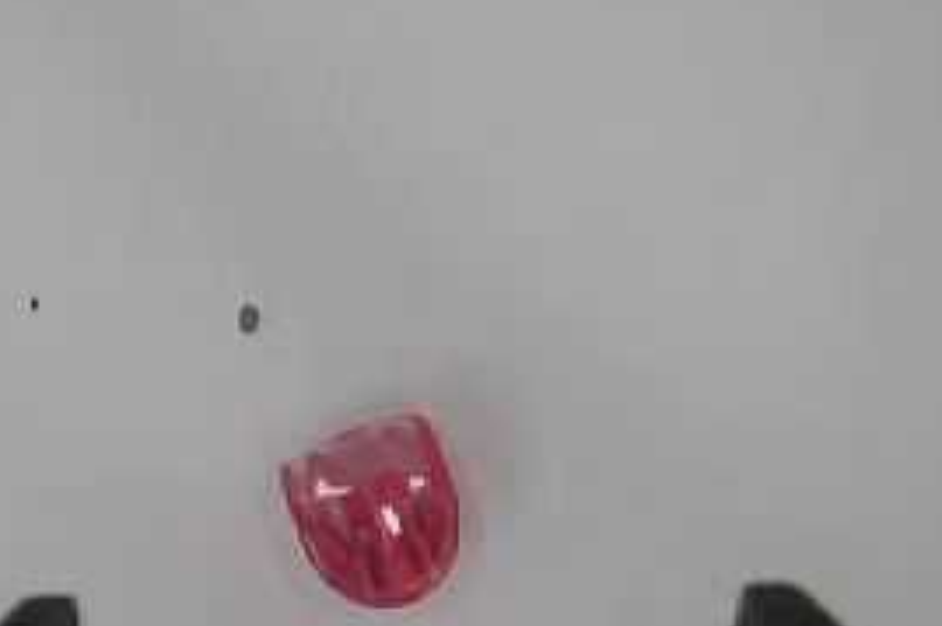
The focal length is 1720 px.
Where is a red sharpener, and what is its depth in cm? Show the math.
Location: (372, 508)
Opposite edges: (347, 431), (416, 603)
Size in the image = sqrt((416 - 347)^2 + (603 - 431)^2) = 185 px
True size: about 4.1 cm
Distance from the camera = focal length * true size / size in the image = 1720 * 4.1 / 185 = 38.1 cm
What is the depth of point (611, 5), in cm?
41.0
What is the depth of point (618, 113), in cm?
40.7
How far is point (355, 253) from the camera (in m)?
0.404
